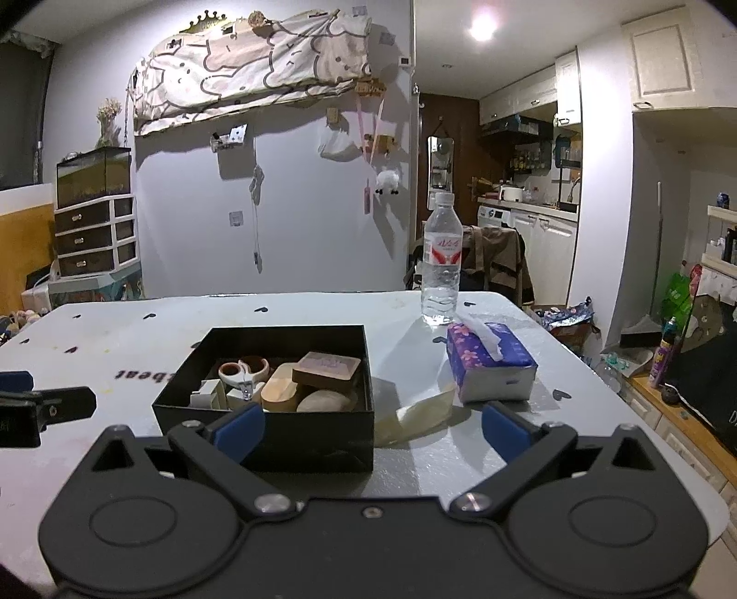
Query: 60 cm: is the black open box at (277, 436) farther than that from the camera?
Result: No
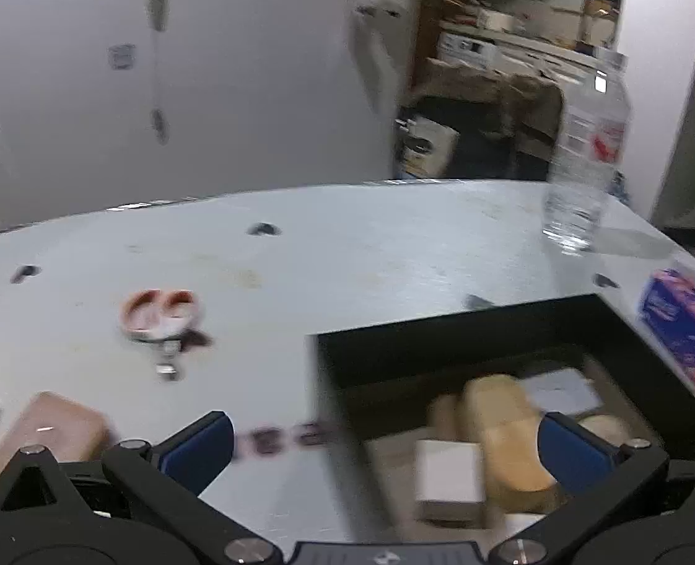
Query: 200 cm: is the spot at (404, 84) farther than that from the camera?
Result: No
